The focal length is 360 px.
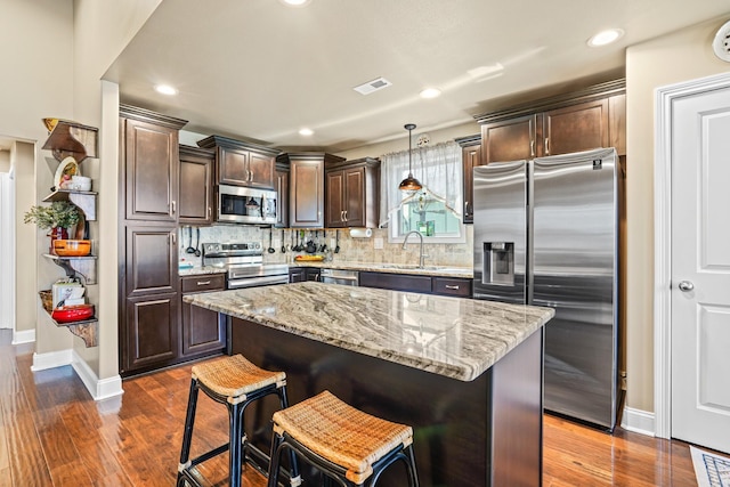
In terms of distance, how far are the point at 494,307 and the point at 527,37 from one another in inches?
67.3

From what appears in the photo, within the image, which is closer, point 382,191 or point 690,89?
point 690,89

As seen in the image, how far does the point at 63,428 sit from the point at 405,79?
11.2 feet

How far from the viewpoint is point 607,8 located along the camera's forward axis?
1959 mm

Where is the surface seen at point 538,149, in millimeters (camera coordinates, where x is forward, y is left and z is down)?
(2990, -1431, -769)

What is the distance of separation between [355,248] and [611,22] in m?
3.56

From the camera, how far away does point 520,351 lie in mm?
1338

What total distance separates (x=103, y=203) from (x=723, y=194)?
13.7 ft

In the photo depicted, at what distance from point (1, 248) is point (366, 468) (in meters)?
6.31

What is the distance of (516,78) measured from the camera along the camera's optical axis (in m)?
2.79

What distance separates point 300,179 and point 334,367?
3.54 metres

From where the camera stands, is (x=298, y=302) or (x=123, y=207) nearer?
(x=298, y=302)

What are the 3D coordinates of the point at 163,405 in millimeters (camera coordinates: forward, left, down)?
(2707, 1499, 1206)

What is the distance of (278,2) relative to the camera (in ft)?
6.31

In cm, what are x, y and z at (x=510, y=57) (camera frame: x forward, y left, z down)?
(249, -99, -127)

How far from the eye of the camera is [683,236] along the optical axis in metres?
2.18

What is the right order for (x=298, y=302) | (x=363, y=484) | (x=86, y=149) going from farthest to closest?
(x=86, y=149) → (x=298, y=302) → (x=363, y=484)

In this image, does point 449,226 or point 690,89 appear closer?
point 690,89

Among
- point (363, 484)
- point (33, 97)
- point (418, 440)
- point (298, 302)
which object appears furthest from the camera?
point (33, 97)

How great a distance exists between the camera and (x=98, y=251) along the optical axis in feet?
9.37

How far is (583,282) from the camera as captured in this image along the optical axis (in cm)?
243

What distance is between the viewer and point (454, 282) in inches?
127

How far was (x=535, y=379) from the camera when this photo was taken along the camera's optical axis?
4.92 feet
